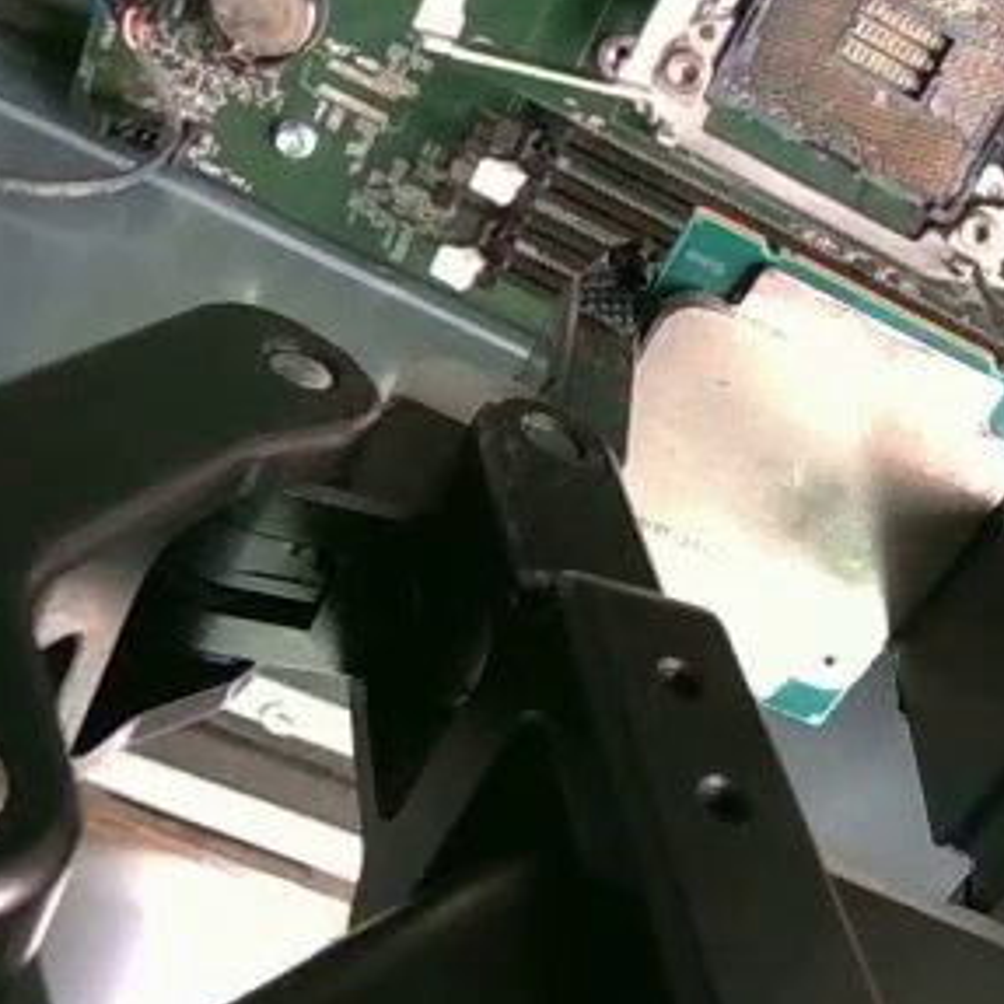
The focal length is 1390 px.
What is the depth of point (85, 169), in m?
0.272
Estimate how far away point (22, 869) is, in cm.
6.2
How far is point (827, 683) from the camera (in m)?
0.161
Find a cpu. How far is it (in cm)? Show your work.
Position in the image: (841, 453)
Edges: (648, 332), (938, 568)
Span in the image = √((938 − 648)² + (568 − 332)²) = 374 px
True span ≈ 4.2 cm
Depth = focal length × true span / span in the image = 1390 × 4.2 / 374 = 15.6 cm
